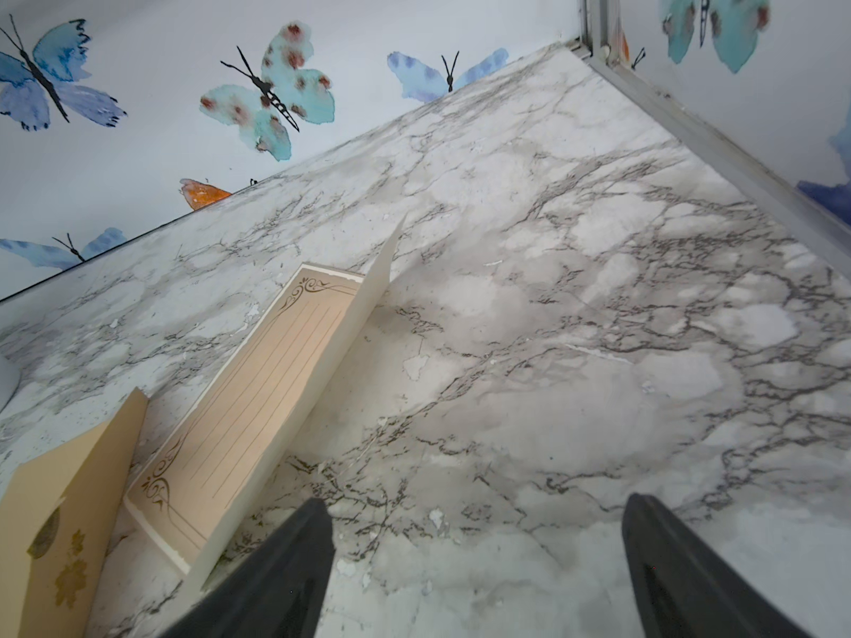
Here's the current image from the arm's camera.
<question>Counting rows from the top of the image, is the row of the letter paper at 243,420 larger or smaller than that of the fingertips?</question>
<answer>The row number is smaller for the letter paper at 243,420.</answer>
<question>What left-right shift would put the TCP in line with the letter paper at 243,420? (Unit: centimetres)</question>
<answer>Estimate: 14.7 centimetres to the left.</answer>
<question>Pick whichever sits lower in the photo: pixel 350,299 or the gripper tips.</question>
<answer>In the photo, the gripper tips appear lower than pixel 350,299.</answer>
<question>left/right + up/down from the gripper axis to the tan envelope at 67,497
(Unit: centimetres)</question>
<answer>The gripper should go 21.2 centimetres to the left and 7.5 centimetres down.</answer>
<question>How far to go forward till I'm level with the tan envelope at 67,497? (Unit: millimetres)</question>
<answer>Looks like 63 millimetres.</answer>
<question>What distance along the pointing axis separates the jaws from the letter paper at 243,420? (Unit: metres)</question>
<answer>0.113 metres.</answer>
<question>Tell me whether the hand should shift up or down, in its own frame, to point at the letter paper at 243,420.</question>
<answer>For pointing at the letter paper at 243,420, the required vertical shift in the gripper's own frame is down.</answer>
